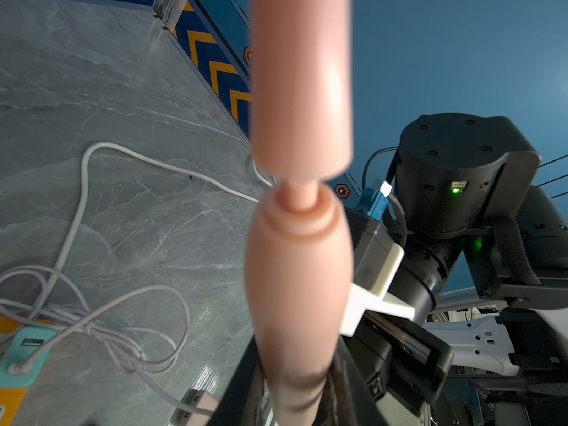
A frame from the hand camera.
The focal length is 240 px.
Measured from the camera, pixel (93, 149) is 364 mm away.
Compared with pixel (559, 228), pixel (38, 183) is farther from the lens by 149 mm.
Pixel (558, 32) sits 347 mm from the camera.
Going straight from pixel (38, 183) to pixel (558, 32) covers 772 mm.
